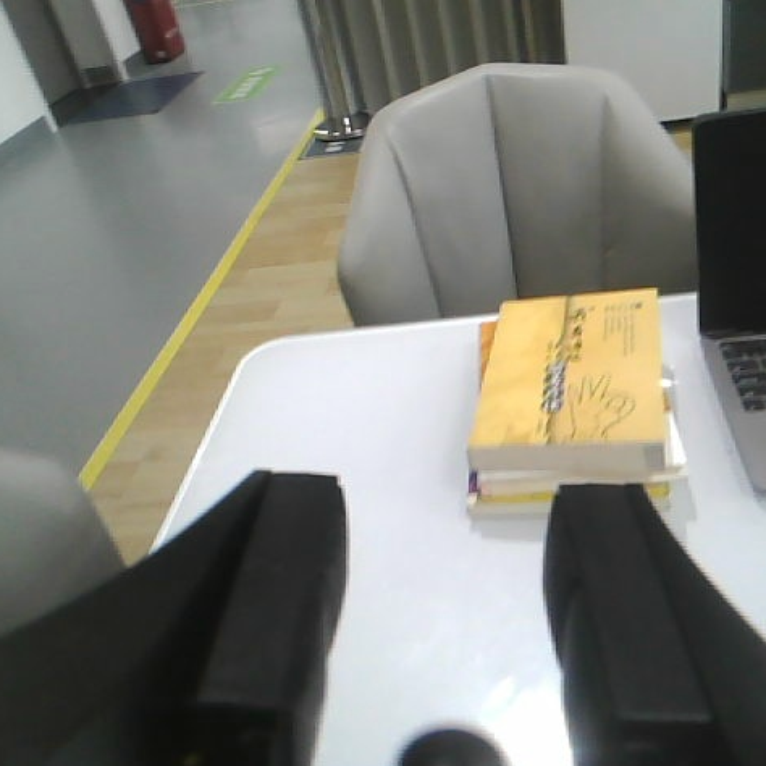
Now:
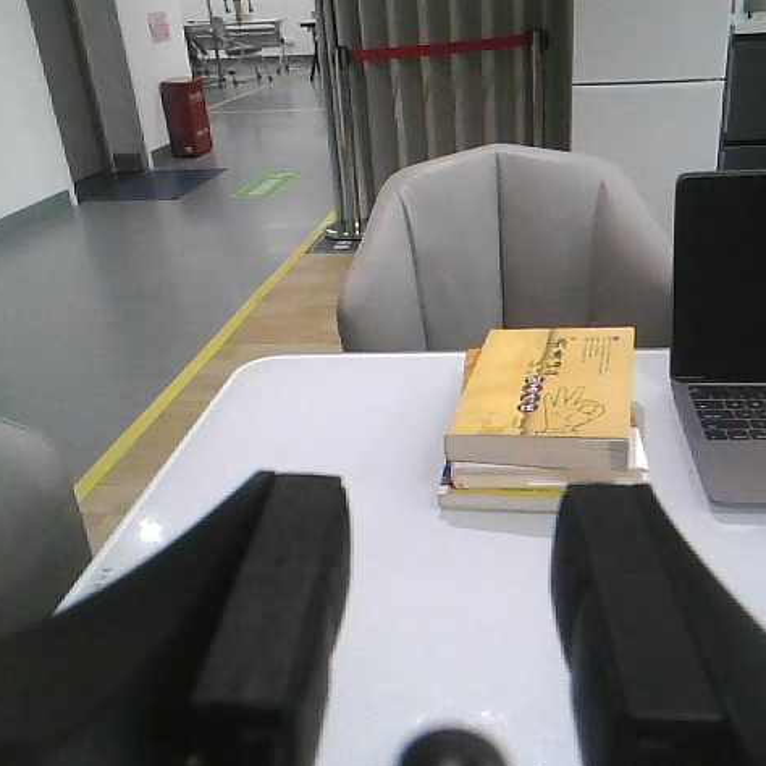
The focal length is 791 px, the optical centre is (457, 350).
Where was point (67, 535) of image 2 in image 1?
[98, 557]
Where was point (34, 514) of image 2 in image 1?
[59, 547]
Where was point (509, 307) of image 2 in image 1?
[518, 245]
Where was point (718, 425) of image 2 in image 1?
[755, 392]
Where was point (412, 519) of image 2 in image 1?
[443, 535]
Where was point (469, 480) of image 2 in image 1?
[496, 488]
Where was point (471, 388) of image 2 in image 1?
[489, 382]
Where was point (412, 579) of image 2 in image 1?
[450, 610]
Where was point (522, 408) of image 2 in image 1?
[546, 406]
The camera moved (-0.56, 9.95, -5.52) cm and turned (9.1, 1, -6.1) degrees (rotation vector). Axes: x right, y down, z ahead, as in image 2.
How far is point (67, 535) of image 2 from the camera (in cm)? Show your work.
In image 1: (98, 557)
Lens distortion: small
Corrected for the turn = (98, 557) rotated by (-9.1, -1, 6.1) degrees = (33, 657)
Parallax in y = 657 - 535 = 122 px
Pixels from centre = 657 - 350 = 307 px
Depth = (focal length × move down - pixels from centre × move ahead) / parallax = (791 × 9.95 - 307 × (-5.52)) / 122 = (7870.45 - (-1694.64)) / 122 = 9565.09 / 122 = 78.4 cm
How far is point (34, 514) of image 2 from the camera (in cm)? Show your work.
In image 1: (59, 547)
Lens distortion: small
Corrected for the turn = (59, 547) rotated by (-9.1, -1, 6.1) degrees = (-6, 641)
Parallax in y = 641 - 514 = 127 px
Pixels from centre = 641 - 350 = 291 px
Depth = (focal length × move down - pixels from centre × move ahead) / parallax = (791 × 9.95 - 291 × (-5.52)) / 127 = (7870.45 - (-1606.32)) / 127 = 9476.77 / 127 = 74.6 cm
